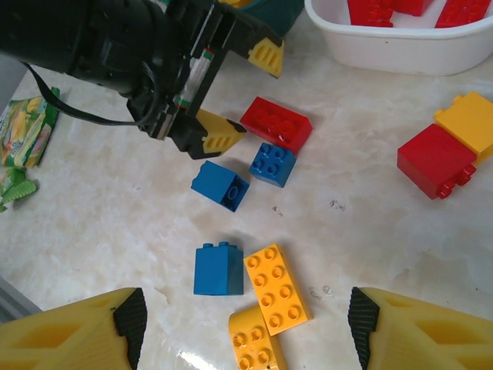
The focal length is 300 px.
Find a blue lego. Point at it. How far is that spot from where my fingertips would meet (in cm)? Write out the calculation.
Where the fingertips would meet: pixel (248, 302), depth ≈ 9.3 cm
Blue lego: pixel (219, 269), depth ≈ 24.9 cm
Ahead = object depth − fingertip depth = 24.9 − 9.3 = 15.6 cm
Right of the fingertips ≈ -2.3 cm
Down from the fingertips ≈ 3.1 cm
Distance = √(ahead² + right² + down²) = √(15.6² + (-2.3)² + 3.1²) = 16.1 cm
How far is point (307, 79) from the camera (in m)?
0.316
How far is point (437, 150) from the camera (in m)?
0.211
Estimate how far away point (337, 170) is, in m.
0.269
